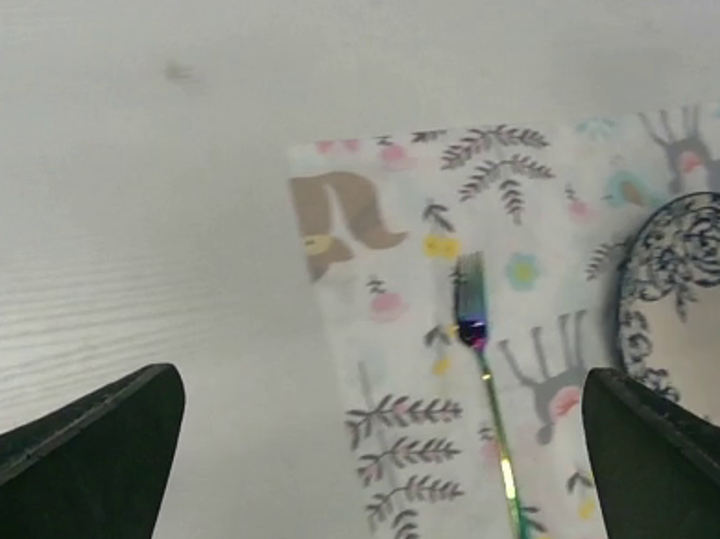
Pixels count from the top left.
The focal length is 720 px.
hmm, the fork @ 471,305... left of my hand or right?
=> right
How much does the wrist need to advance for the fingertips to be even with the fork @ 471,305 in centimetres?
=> 20 centimeters
